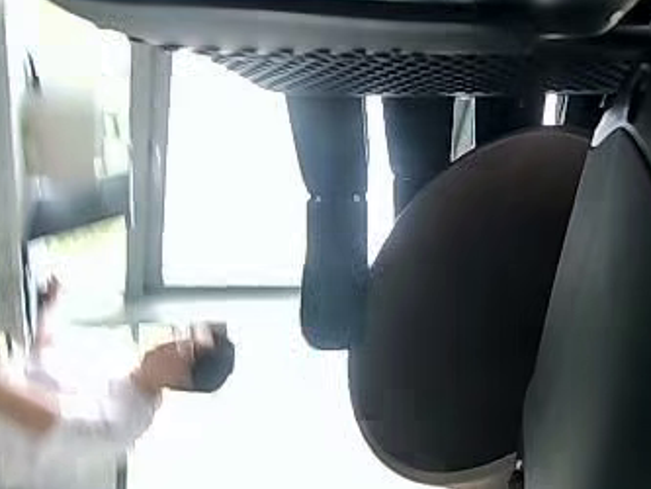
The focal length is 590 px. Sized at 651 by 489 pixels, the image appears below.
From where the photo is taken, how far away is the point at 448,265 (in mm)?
132

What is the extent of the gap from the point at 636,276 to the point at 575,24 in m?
0.03

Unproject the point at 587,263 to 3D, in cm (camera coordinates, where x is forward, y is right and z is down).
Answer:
(6.1, 2.8, 0.2)

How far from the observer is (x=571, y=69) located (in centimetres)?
7.0

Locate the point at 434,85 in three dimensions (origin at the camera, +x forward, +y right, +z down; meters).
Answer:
(0.095, 0.018, -0.026)

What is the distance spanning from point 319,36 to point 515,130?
0.282ft

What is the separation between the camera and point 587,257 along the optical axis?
0.06 meters

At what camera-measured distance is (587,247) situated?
0.06 metres

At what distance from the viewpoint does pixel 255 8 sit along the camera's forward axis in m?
0.06

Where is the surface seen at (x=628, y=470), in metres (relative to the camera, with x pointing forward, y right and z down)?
(0.056, 0.030, 0.023)

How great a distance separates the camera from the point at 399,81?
0.302 ft

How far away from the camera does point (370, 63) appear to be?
8.0 centimetres

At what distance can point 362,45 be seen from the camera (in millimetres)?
66

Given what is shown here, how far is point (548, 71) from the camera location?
0.07m

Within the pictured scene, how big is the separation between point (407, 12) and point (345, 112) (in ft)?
0.23
